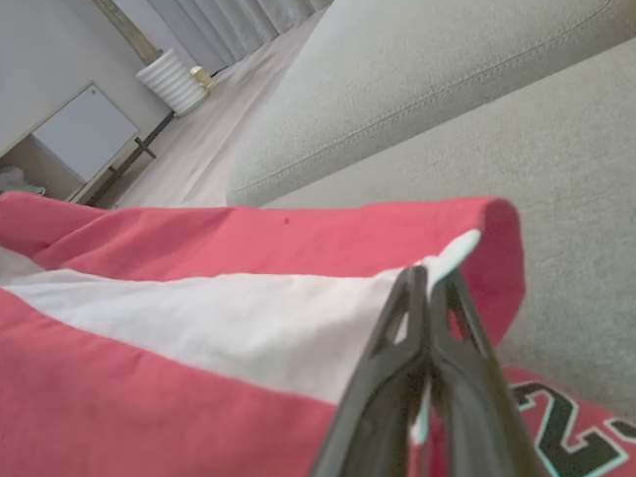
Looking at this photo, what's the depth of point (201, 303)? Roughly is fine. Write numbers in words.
Sixteen centimetres.
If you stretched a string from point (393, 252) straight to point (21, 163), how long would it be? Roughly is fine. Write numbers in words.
Two hundred eighty-eight centimetres.
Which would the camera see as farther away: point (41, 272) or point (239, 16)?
Point (239, 16).
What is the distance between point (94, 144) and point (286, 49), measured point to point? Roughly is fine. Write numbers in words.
One hundred twenty-seven centimetres.
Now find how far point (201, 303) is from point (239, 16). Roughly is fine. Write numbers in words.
Four hundred ten centimetres.
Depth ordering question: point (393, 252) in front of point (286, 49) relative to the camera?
Yes.
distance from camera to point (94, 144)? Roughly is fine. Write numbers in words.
Two hundred seventy-five centimetres.
